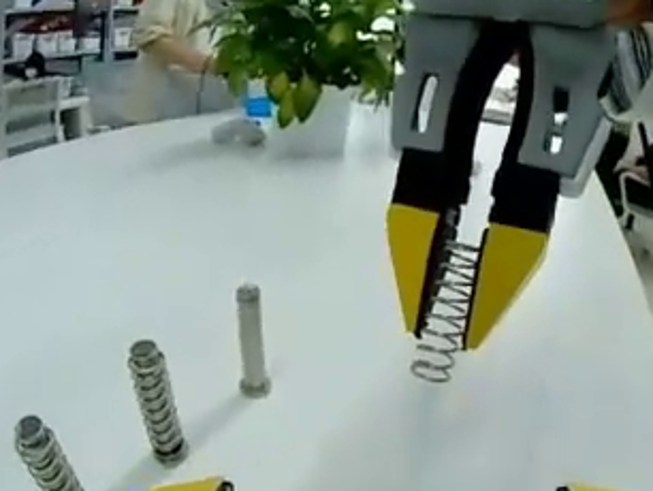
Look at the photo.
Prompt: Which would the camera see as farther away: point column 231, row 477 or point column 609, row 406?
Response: Farther: point column 609, row 406

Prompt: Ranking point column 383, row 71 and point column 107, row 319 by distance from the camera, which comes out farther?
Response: That's point column 383, row 71.

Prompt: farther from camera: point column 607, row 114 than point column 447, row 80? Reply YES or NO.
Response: NO

